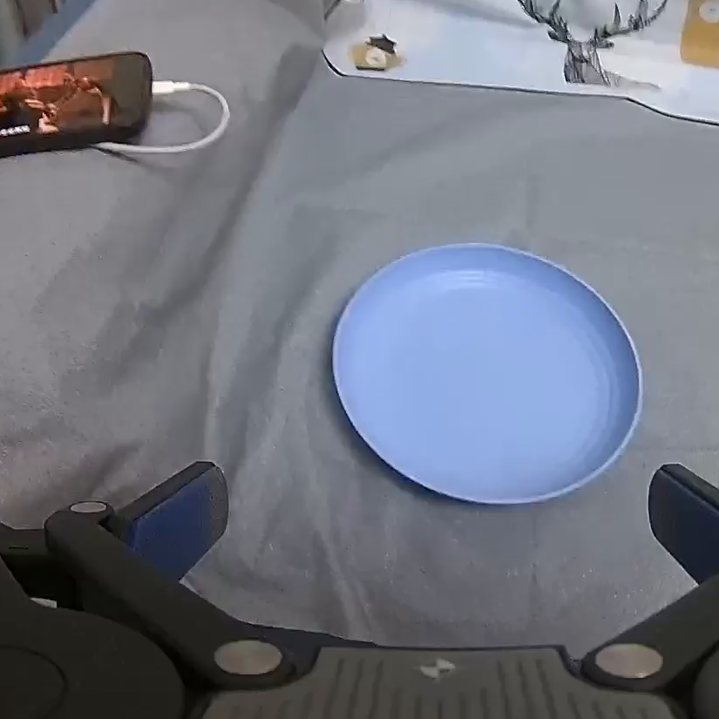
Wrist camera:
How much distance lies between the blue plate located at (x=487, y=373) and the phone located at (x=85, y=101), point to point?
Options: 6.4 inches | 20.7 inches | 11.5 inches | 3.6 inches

11.5 inches

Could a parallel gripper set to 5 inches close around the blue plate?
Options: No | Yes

No

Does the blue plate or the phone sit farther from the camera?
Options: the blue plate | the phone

the blue plate

